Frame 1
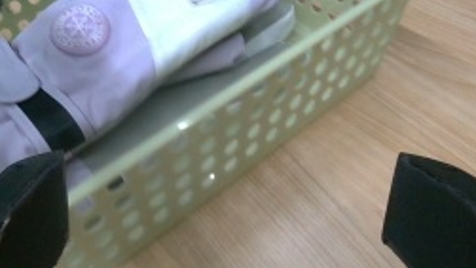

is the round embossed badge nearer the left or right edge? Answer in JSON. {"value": "left"}
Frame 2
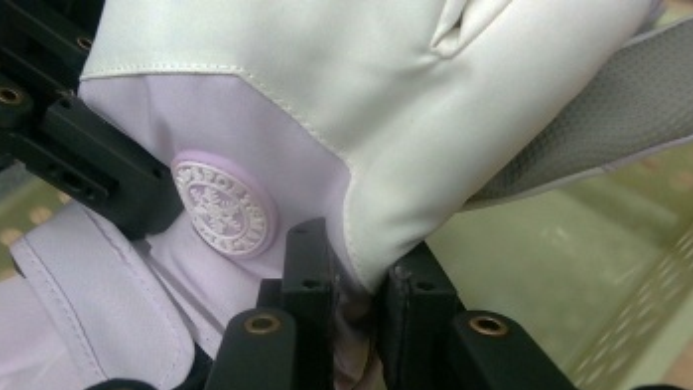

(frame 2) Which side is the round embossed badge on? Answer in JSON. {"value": "left"}
